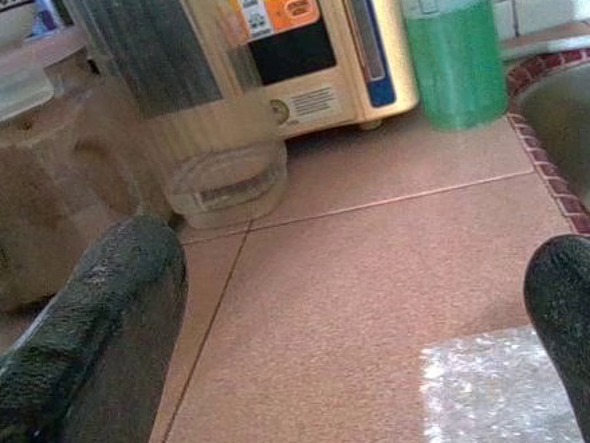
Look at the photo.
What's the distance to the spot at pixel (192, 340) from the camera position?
Depth: 276 millimetres.
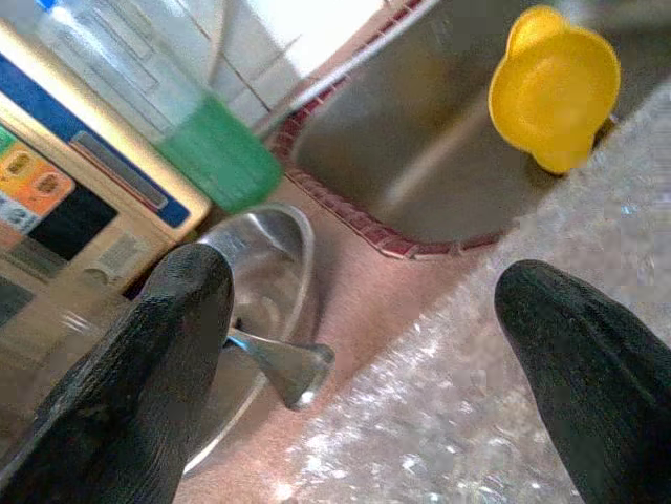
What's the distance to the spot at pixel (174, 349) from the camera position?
Depth: 69 millimetres.
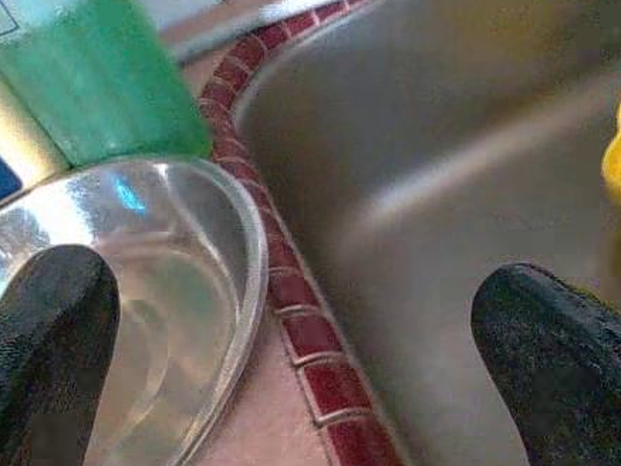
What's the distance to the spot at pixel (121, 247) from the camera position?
Depth: 220 millimetres.
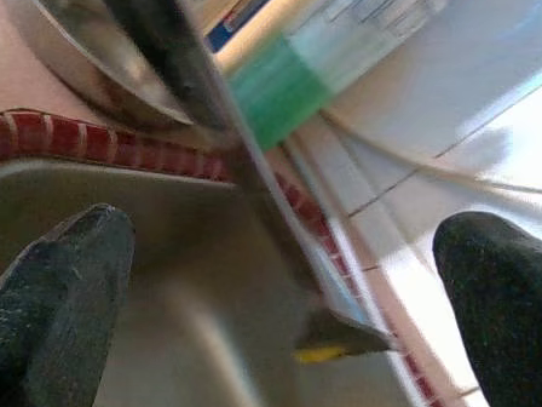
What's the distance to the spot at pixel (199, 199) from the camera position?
Depth: 338 millimetres.
